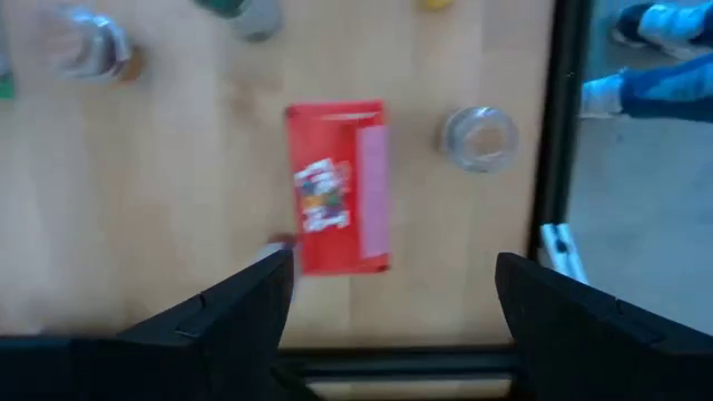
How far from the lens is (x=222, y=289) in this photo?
0.078 m

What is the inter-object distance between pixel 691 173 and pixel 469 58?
1318mm

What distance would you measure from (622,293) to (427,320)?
4.186 ft

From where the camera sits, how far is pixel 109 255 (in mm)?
282

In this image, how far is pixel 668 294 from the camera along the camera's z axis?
123.6cm

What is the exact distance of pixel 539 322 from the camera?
0.084 m

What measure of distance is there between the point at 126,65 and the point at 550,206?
0.314 metres

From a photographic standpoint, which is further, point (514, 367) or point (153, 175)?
point (514, 367)

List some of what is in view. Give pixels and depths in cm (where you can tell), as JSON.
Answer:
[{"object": "red box", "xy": [333, 186], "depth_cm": 14.7}, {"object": "clear jar", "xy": [479, 136]}]

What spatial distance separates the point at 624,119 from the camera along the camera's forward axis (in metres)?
1.095

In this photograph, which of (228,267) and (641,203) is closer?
(228,267)

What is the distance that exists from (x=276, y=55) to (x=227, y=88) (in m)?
0.042

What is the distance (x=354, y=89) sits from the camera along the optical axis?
0.259 m

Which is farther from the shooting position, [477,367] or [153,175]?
[477,367]

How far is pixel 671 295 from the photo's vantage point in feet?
4.061

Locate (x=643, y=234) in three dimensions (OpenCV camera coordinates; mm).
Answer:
(941, 101, 1183)

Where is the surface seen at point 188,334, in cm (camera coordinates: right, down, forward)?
(-2.8, 2.1, 5.9)

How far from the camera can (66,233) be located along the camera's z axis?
27.7 cm
